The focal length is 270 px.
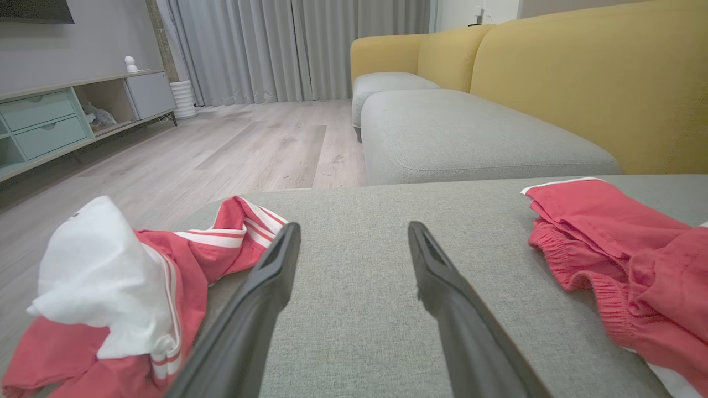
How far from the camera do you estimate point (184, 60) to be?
127.24 inches

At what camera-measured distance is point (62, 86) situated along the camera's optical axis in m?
1.453

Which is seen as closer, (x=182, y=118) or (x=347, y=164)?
(x=347, y=164)

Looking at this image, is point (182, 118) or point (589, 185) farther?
point (182, 118)

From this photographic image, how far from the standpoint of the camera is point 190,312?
212mm

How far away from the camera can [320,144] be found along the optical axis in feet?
6.088

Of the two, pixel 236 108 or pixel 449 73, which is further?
pixel 236 108

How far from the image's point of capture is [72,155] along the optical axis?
190.6 cm

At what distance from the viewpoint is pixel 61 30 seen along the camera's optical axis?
175.5cm

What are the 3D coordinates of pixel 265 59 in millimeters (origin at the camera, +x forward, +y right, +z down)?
(3277, -1087, -1862)

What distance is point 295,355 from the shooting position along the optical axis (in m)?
0.196

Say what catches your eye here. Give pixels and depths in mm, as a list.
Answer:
- yellow backrest (580, 83): 760 mm

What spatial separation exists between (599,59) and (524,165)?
442mm

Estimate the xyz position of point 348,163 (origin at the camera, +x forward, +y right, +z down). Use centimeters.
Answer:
(154.2, -3.4, -27.0)

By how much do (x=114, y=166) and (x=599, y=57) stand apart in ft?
7.938

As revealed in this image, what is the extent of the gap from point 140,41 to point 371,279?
3.516m

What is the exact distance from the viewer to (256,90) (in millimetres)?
3450

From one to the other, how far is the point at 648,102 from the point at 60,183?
2.555 m
